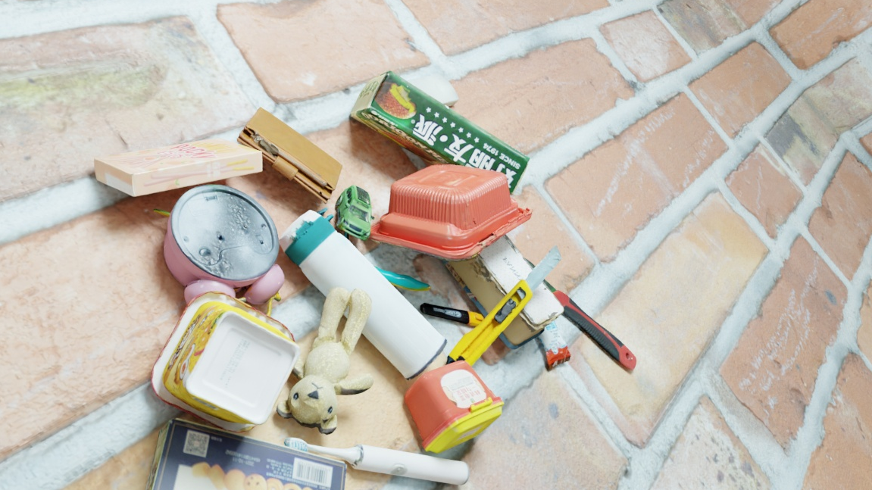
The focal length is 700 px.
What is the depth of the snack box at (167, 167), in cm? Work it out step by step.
Opposite edges: (97, 180), (261, 153)
Physical size across the line of sight ~ 18.0 cm
Size in the image = sqrt((261 - 97)**2 + (180 - 153)**2) = 166 px
Distance from the camera = focal length * physical size / size in the image = 700 * 18.0 / 166 = 75.9 cm
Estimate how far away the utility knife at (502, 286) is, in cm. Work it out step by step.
Opposite edges: (555, 247), (449, 360)
Physical size across the line of sight ~ 19.5 cm
Size in the image = sqrt((555 - 449)**2 + (360 - 247)**2) = 155 px
Distance from the camera = focal length * physical size / size in the image = 700 * 19.5 / 155 = 88.1 cm
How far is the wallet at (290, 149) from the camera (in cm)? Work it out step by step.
Opposite edges: (246, 123), (336, 187)
Physical size across the line of sight ~ 13.6 cm
Size in the image = sqrt((336 - 246)**2 + (187 - 123)**2) = 110 px
Distance from the camera = focal length * physical size / size in the image = 700 * 13.6 / 110 = 86.5 cm
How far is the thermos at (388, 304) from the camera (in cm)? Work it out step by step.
Opposite edges: (294, 220), (438, 365)
Physical size across the line of sight ~ 23.7 cm
Size in the image = sqrt((438 - 294)**2 + (365 - 220)**2) = 204 px
Distance from the camera = focal length * physical size / size in the image = 700 * 23.7 / 204 = 81.3 cm
